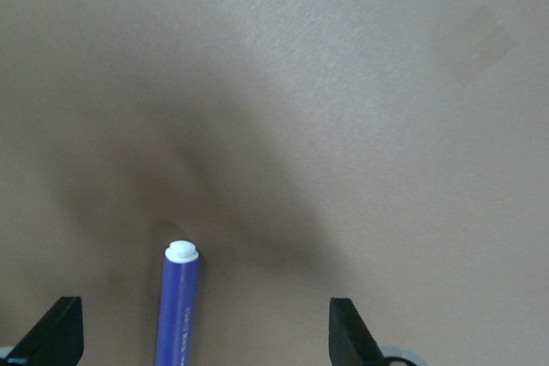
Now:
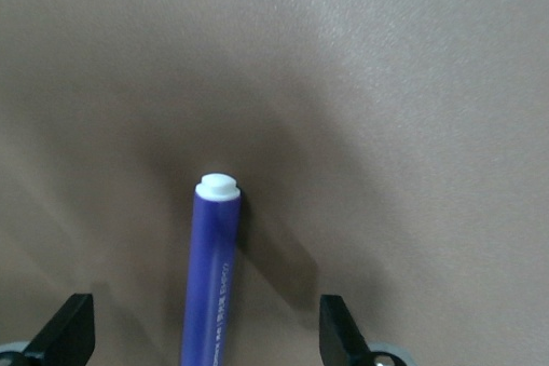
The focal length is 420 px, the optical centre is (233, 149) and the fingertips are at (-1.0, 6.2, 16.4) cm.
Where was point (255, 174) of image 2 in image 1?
[210, 238]
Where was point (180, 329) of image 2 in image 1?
[153, 361]
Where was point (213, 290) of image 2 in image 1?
[178, 331]
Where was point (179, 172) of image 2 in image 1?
[150, 226]
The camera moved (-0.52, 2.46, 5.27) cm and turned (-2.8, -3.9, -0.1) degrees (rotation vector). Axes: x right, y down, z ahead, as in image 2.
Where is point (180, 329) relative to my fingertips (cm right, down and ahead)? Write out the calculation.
Match in image 1: (153, 361)
Lens distortion: small
With the camera's turn undone = (153, 361) rotated by (2.8, 3.9, 0.1) degrees = (183, 334)
Shift in y = 334 − 329 = 5 px, too small to triangulate
Estimated depth ≈ 16.1 cm
Right of the camera = (x − centre x) × depth ÷ focal length = (180 − 233) × 16.1 ÷ 420 = -2.0 cm
Down from the camera = (y − centre y) × depth ÷ focal length = (329 − 149) × 16.1 ÷ 420 = 6.9 cm
Offset = (right, down, depth) − fingertips = (-2.0, 6.9, 16.1) − (-1.0, 6.2, 16.4) = (-1.0, 0.7, -0.3) cm
Would closing now pinch that exact spot? yes
